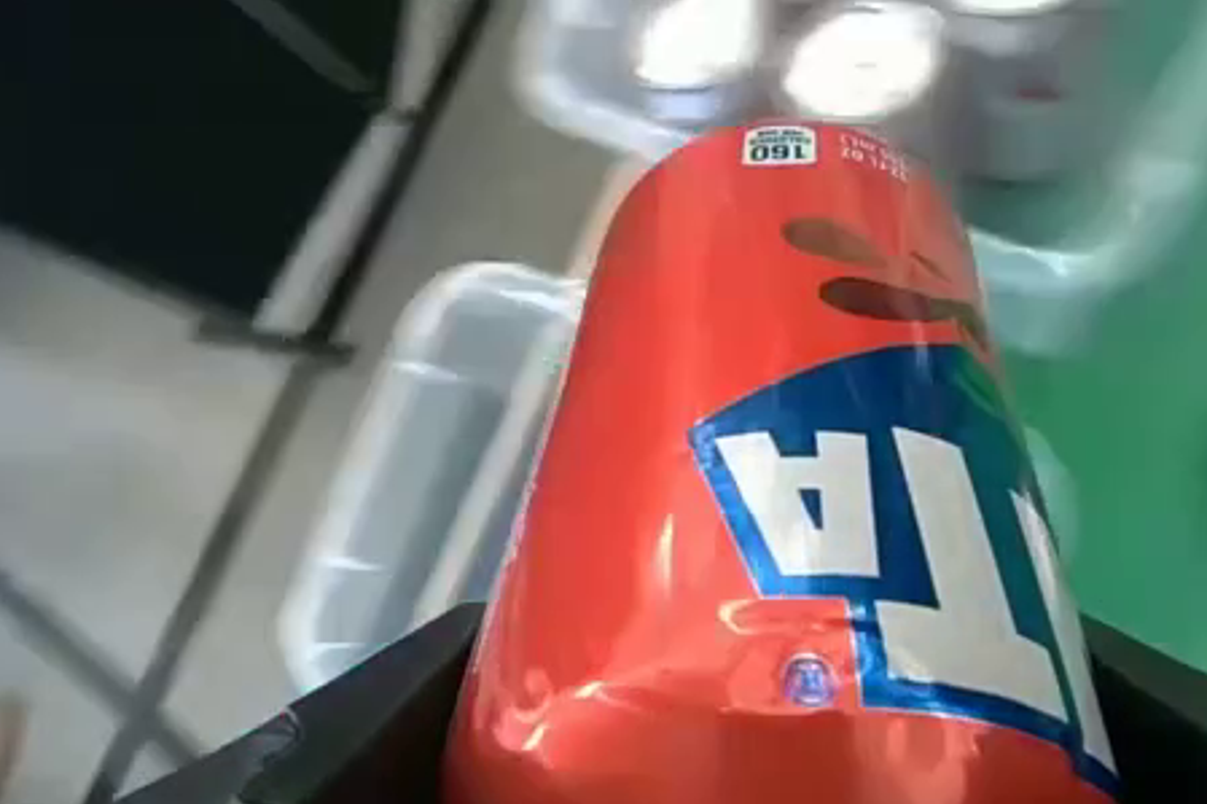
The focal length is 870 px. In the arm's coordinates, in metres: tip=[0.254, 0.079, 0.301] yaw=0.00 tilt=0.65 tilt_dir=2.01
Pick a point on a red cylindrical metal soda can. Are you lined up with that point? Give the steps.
Red cylindrical metal soda can: at (783, 765)
Where the gripper would land if lowered vertically: (759, 641)
Offset right in the picture ≈ 0.012 m
Offset up in the picture ≈ -0.011 m
Picture right, in the arm's axes = (cos(yaw), sin(yaw)) = (cos(0.00), sin(0.00)) = (1.000, 0.000)
Picture up, in the arm's axes = (-sin(yaw), cos(yaw)) = (0.000, 1.000)
Move = offset right × picture right + offset up × picture up = 0.012 × (1.000, 0.000) + (-0.011) × (0.000, 1.000) = (0.012, -0.011) m
Goal = tip + move = (0.254, 0.079) + (0.012, -0.011) = (0.266, 0.068) m
Length of the move = √(0.012² + (-0.011)²) = 0.016 m
Lined up (within 0.02 m)? 0.016 < 0.02, so yes
